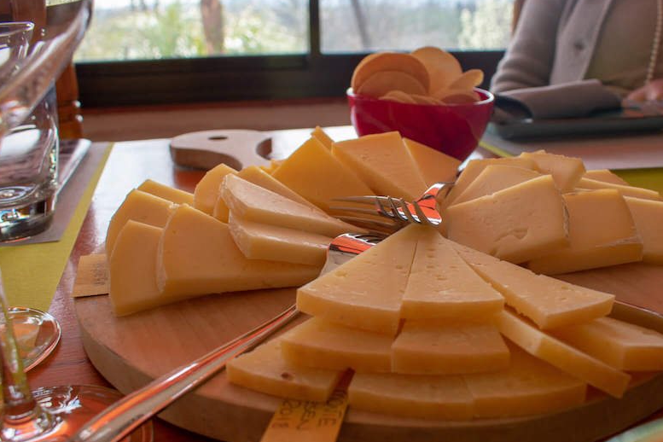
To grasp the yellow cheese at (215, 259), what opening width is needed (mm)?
Roughly 59 millimetres
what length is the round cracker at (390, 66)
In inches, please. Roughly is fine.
Roughly 2 inches
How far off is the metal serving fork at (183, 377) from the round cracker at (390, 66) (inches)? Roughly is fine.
Roughly 16 inches
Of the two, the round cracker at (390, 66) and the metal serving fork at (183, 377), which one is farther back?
The round cracker
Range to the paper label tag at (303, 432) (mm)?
Roughly 315 millimetres
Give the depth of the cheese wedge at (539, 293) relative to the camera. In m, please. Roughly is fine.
Roughly 0.37 metres
